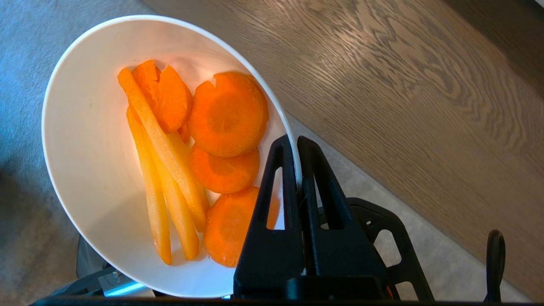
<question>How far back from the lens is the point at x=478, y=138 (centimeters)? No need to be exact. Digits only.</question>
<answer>67</answer>
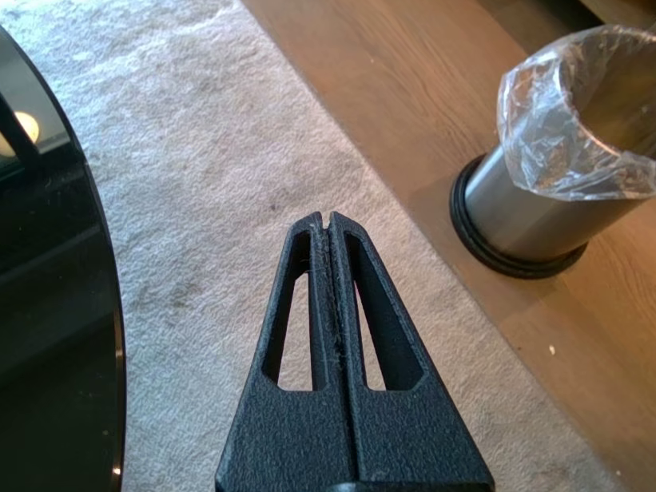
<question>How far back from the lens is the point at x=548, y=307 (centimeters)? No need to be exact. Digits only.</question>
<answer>85</answer>
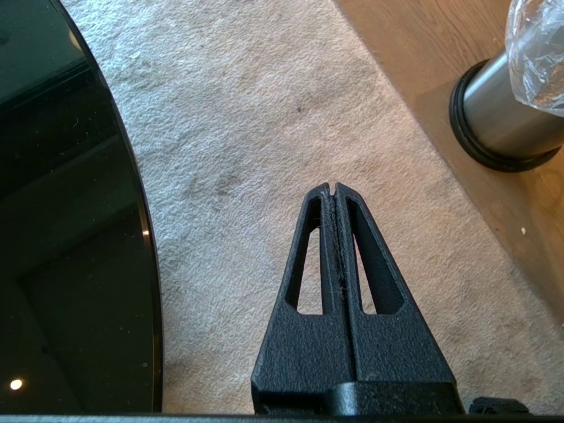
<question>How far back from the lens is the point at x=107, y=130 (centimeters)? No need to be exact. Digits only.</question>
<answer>26</answer>
